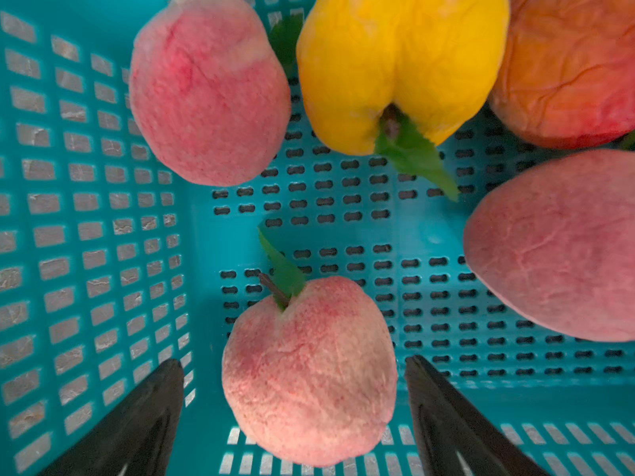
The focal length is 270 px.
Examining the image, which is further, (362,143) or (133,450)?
(362,143)

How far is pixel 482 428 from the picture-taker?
0.072 m

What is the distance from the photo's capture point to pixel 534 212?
10.8cm

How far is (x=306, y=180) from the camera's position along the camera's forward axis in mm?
151

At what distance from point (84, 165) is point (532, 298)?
182mm

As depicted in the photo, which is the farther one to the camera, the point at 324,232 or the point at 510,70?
the point at 324,232

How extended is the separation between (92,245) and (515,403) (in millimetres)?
224

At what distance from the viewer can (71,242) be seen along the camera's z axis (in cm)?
9.0

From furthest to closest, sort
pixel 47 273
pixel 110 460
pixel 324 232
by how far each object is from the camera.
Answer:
pixel 324 232, pixel 47 273, pixel 110 460

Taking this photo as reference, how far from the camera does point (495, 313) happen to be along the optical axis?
0.534 feet

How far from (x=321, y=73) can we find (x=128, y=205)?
0.321ft

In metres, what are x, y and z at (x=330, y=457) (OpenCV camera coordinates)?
(0.004, 0.073, 0.098)

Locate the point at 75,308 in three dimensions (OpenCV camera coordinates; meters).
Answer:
(-0.089, 0.024, 0.091)

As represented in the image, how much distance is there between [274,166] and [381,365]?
10.6 centimetres

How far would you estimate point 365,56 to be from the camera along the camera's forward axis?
88mm

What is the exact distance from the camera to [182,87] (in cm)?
8.1

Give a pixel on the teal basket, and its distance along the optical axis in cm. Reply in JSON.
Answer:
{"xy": [40, 206], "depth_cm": 8.1}

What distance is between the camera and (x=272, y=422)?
0.097 m
